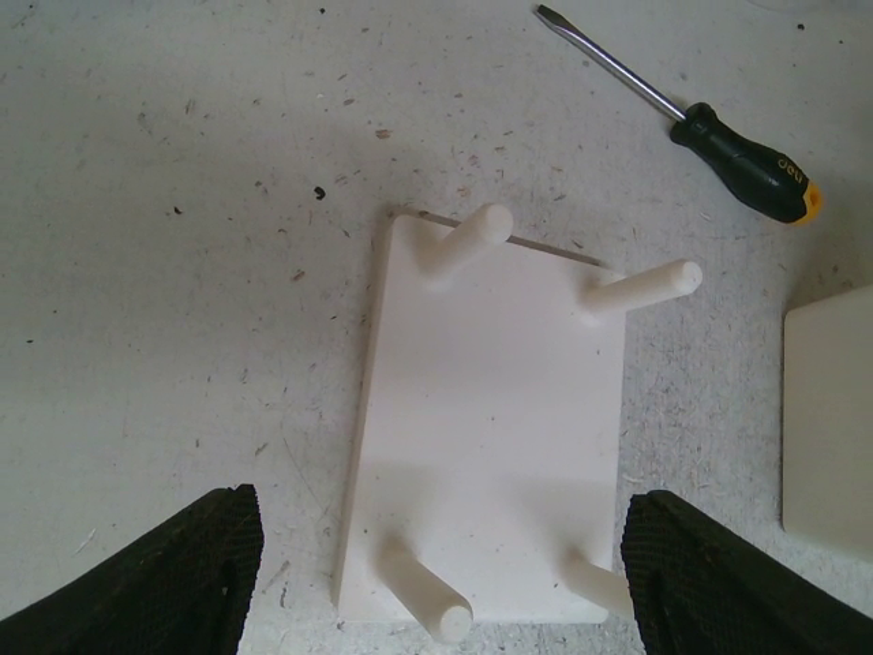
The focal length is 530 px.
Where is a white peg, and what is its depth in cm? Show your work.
Position in the image: (486, 228)
Edge pixels: (454, 228), (479, 259)
Span in the image = √((479 - 454)² + (259 - 228)²) = 40 px
Real span ≈ 1.4 cm
Distance = focal length × real span / span in the image = 530 × 1.4 / 40 = 18.6 cm
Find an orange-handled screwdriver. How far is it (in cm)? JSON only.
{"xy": [761, 176], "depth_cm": 29.4}
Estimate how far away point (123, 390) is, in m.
0.19
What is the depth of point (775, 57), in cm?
35.1
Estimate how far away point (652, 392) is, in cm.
27.4
